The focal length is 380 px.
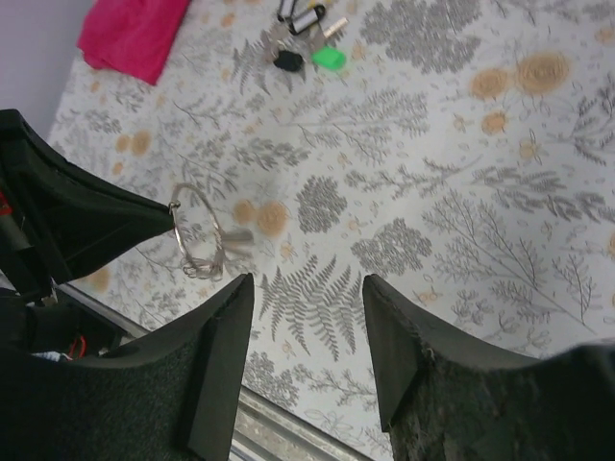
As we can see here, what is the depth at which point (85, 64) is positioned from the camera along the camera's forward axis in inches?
25.06

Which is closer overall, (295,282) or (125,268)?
(295,282)

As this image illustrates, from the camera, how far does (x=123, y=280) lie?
50.9cm

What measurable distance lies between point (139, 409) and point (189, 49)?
1.864ft

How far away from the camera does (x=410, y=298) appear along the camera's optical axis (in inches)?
13.33

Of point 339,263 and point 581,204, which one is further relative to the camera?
point 339,263

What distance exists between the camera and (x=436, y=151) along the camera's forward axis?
0.349 m

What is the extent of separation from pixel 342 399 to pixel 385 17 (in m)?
0.389

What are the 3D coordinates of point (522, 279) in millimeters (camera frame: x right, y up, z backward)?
(171, -36, -302)

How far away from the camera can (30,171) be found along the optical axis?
0.184 meters

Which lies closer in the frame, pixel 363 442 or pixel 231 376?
pixel 231 376

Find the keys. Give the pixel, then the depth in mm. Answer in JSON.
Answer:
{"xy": [299, 21], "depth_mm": 437}

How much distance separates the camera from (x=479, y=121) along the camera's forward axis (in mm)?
336

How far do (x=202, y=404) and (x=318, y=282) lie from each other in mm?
302

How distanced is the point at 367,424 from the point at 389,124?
28.5 centimetres

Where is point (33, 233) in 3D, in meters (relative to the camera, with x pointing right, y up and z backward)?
(-0.149, 0.001, -0.200)

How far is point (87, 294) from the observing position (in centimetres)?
53.9

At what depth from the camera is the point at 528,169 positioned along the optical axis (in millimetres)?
312
